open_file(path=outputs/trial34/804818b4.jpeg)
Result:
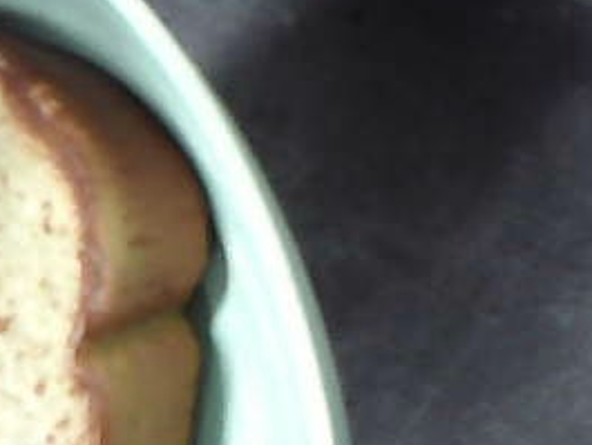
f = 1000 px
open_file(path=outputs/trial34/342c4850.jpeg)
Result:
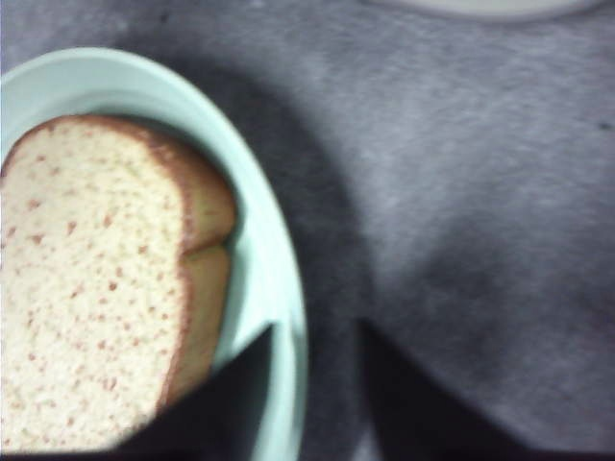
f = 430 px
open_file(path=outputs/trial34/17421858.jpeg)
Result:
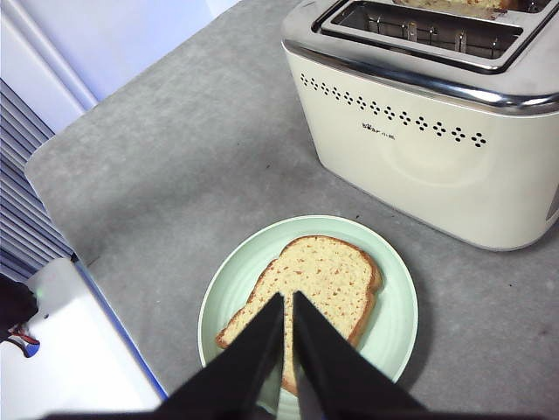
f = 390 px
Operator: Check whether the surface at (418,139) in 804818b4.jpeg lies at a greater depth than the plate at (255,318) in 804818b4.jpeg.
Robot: Yep.
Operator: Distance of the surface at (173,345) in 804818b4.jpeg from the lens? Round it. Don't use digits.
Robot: Fourteen centimetres.
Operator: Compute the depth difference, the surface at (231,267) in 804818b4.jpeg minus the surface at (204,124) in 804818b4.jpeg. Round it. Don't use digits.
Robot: Three centimetres.
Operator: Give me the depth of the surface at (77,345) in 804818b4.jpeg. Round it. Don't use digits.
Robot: Fourteen centimetres.
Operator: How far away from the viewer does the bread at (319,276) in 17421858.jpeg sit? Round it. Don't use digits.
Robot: Thirty-seven centimetres.
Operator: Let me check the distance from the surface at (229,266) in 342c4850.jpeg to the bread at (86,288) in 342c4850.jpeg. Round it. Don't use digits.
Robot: Five centimetres.
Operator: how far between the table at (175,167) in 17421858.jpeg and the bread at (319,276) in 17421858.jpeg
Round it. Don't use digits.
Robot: Thirty centimetres.
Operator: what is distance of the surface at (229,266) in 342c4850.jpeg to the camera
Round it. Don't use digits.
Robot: Fourteen centimetres.
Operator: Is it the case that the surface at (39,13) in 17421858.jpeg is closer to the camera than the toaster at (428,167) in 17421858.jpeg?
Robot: Nope.
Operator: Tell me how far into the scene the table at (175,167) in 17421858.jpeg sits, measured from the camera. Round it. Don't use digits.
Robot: Fifty-six centimetres.
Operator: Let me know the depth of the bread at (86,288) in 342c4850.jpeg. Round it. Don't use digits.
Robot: Fifteen centimetres.
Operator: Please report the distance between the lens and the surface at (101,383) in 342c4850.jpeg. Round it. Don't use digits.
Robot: Fifteen centimetres.
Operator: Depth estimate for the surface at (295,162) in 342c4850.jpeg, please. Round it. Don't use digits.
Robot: Fourteen centimetres.
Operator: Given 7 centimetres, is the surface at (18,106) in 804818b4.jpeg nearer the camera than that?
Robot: Nope.
